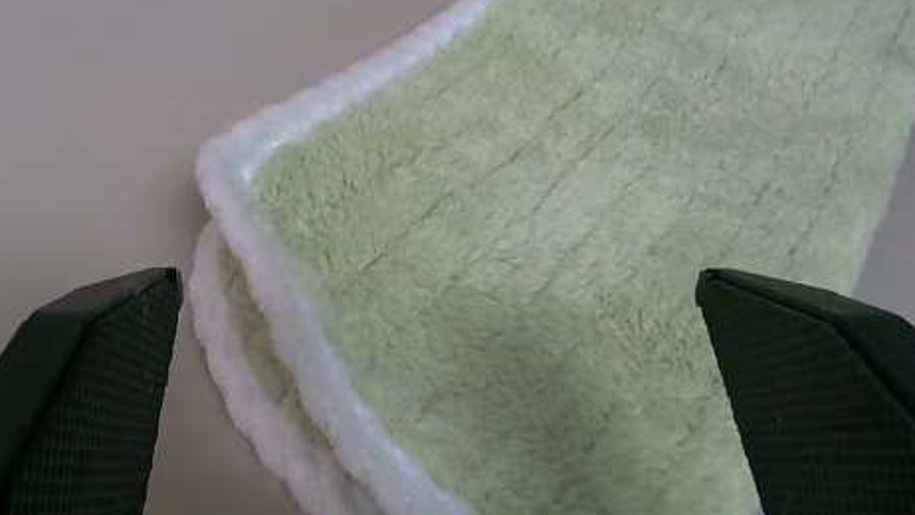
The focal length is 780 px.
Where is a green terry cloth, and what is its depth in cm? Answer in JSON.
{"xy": [458, 246], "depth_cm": 14.1}
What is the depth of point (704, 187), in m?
0.162
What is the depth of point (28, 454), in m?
0.062
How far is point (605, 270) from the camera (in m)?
0.141
